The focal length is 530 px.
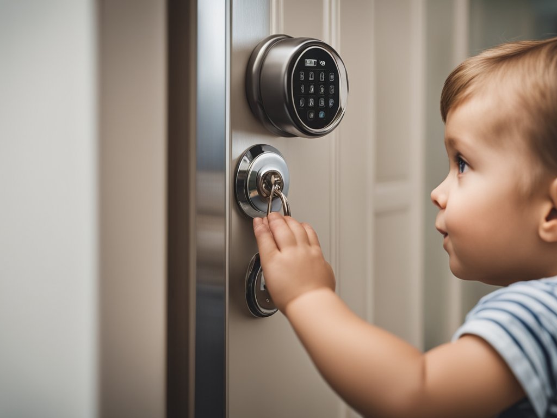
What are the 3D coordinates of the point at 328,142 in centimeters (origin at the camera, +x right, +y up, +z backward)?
(6, 8, -61)

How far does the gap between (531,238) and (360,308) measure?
248 mm

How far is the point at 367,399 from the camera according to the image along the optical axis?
1.43 feet

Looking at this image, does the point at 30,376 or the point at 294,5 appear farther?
the point at 294,5

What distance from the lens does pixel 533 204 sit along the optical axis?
0.51 m

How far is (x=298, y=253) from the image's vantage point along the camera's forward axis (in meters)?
0.49

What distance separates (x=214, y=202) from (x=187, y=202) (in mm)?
30

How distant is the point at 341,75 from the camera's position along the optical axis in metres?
0.53

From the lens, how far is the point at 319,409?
2.10 feet

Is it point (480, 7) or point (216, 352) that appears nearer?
point (216, 352)

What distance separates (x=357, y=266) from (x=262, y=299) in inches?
7.7

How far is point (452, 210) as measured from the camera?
554mm

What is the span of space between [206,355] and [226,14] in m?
0.32

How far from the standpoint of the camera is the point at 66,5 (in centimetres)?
44

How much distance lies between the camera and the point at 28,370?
474 mm

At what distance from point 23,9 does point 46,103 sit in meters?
0.08

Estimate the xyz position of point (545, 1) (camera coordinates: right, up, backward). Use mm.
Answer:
(681, 529, -1353)

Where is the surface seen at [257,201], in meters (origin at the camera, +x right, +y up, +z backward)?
(-0.02, 0.01, -0.52)

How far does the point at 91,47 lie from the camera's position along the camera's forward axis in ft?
1.41

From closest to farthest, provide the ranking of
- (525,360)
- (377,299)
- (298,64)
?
(525,360), (298,64), (377,299)

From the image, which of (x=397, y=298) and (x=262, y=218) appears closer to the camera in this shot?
(x=262, y=218)

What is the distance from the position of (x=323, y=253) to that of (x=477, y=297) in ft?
2.20

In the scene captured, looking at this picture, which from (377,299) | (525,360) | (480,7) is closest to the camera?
(525,360)
